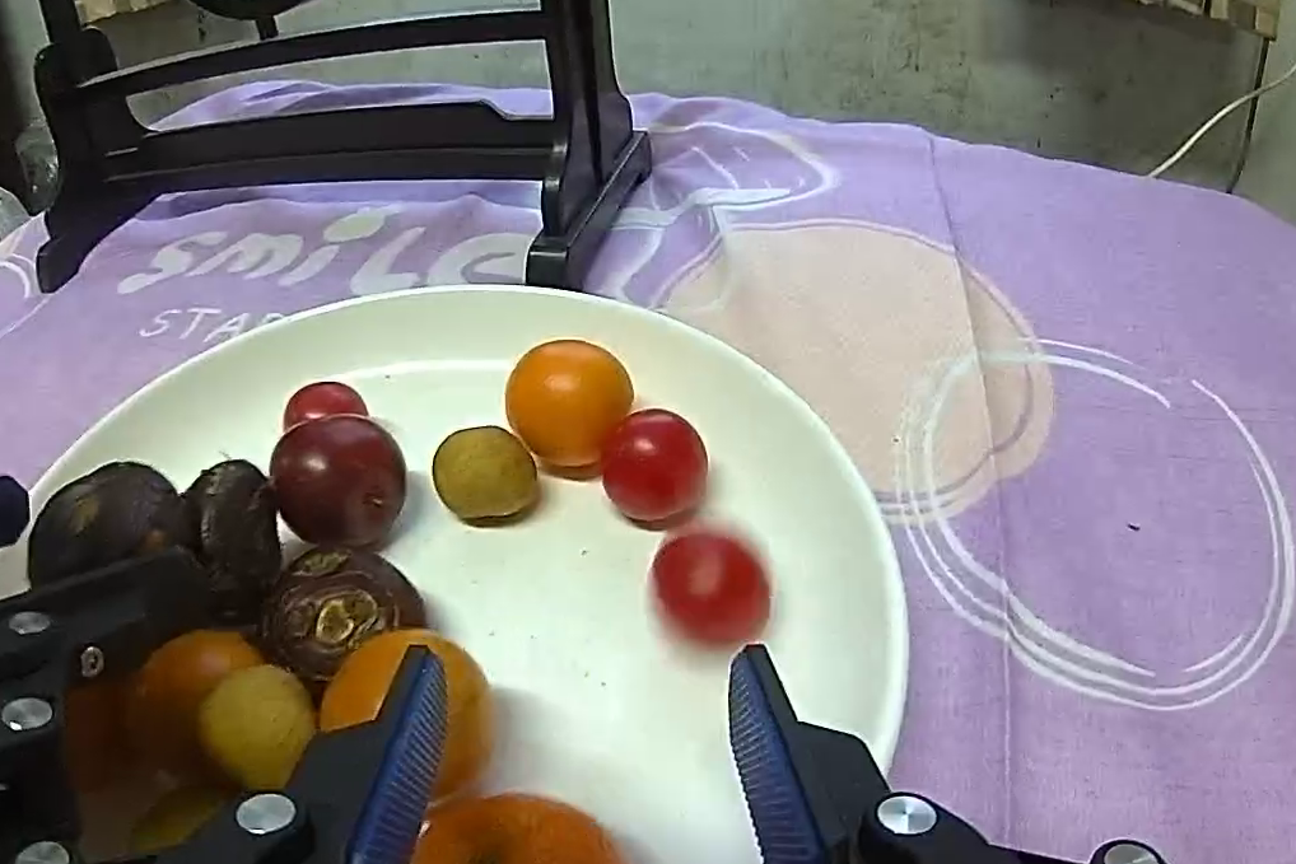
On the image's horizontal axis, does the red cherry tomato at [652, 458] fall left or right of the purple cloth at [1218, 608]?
left
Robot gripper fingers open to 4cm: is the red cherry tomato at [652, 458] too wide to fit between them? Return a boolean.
False
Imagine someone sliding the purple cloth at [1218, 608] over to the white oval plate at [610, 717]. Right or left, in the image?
left
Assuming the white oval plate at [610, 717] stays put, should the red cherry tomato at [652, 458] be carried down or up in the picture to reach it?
down
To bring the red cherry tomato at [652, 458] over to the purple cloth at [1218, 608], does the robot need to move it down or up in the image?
down
